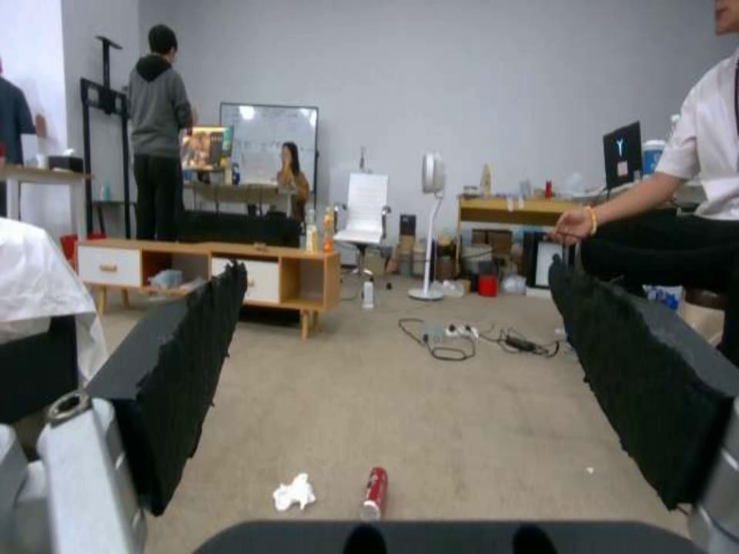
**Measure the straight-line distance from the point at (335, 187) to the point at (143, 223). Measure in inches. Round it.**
It comes to 104 in.

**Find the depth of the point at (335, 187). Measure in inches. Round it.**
The point at (335, 187) sits about 205 in away.

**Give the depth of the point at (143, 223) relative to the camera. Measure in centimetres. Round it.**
It's roughly 301 cm from the lens.

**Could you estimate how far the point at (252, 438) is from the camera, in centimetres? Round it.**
It's 124 cm away.

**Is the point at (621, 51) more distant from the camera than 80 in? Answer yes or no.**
Yes

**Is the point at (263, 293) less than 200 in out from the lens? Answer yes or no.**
Yes

